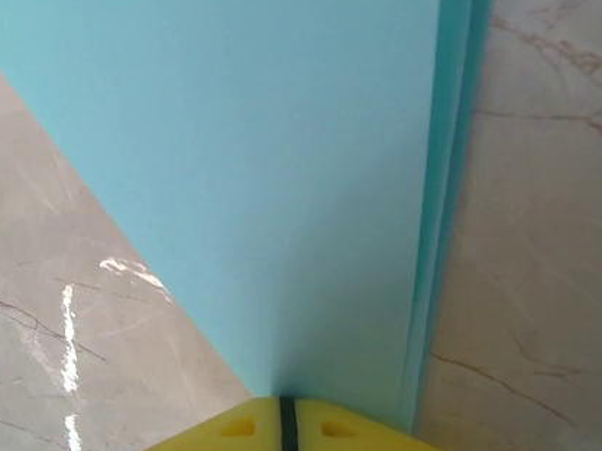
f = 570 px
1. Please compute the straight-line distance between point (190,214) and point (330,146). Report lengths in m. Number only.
0.027
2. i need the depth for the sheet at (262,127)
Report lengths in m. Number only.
0.071
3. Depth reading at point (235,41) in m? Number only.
0.068
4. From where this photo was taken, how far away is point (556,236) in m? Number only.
0.062
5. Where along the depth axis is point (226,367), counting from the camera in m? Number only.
0.097
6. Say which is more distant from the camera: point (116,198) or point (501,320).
point (116,198)
